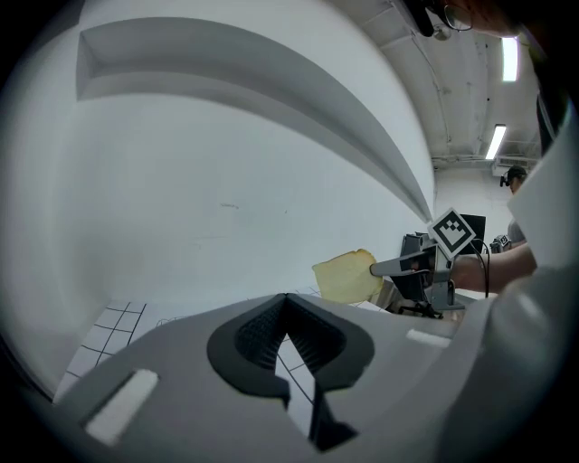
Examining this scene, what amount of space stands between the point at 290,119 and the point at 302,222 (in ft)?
1.17

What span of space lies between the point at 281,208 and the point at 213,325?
0.38 m

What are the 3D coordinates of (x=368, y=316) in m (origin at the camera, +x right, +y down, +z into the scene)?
(0.049, 0.053, 0.069)

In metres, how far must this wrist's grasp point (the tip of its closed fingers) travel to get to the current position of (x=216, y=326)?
0.07

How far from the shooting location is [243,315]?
7.4 cm

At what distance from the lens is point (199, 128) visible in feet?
0.86

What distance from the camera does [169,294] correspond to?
0.28 meters

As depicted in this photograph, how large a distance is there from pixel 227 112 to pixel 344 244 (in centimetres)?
67.1

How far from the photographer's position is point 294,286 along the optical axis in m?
0.49

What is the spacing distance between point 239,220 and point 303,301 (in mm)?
313

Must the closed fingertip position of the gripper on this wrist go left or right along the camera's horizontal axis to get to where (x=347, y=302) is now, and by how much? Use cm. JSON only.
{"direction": "right", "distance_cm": 11.7}

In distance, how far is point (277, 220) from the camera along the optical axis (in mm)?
420

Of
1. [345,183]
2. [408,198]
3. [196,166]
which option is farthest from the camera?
[408,198]

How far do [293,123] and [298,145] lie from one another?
8.0 cm

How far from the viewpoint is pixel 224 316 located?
0.234 feet

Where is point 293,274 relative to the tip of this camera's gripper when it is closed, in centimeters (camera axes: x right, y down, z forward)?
(0.8, 10.9, 37.3)

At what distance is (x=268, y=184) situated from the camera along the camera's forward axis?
38.7 cm

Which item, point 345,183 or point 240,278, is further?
point 345,183

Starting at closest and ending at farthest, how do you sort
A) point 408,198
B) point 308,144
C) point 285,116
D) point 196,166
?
1. point 196,166
2. point 285,116
3. point 308,144
4. point 408,198

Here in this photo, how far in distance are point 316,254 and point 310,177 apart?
11.53 inches

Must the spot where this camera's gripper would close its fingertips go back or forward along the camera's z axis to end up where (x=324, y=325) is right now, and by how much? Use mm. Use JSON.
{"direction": "back", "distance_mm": 42}

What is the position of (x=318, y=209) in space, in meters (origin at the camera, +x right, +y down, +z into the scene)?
(0.112, -0.078, 0.504)

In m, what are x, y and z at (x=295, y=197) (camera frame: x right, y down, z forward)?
(0.020, -0.107, 0.442)

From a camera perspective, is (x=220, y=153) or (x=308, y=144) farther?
(x=308, y=144)

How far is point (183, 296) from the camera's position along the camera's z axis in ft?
0.97

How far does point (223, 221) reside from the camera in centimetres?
33.7

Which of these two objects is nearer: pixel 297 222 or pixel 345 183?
pixel 297 222
